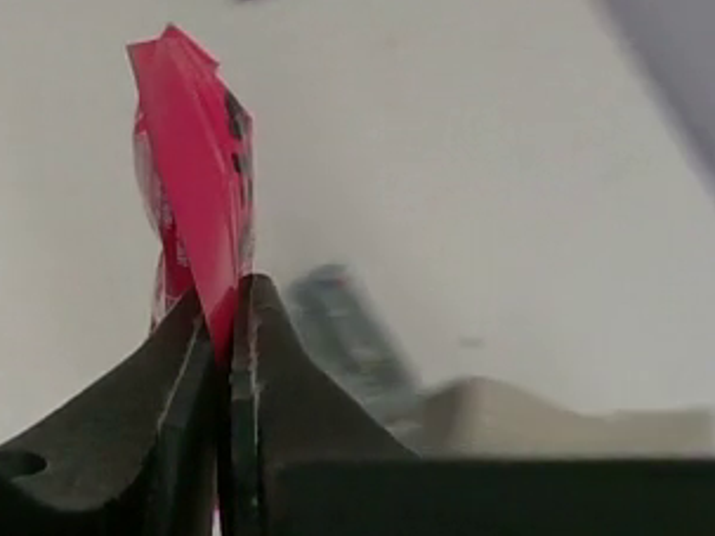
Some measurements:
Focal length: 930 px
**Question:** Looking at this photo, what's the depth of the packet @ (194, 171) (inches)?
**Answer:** 5.9 inches

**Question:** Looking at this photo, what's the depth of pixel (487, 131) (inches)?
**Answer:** 24.5 inches

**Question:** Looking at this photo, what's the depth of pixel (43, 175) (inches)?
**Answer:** 20.7 inches

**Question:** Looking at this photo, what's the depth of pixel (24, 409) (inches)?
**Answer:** 19.0 inches

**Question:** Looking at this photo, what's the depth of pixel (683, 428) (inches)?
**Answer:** 13.5 inches

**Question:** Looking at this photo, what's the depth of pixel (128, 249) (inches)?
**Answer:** 20.7 inches

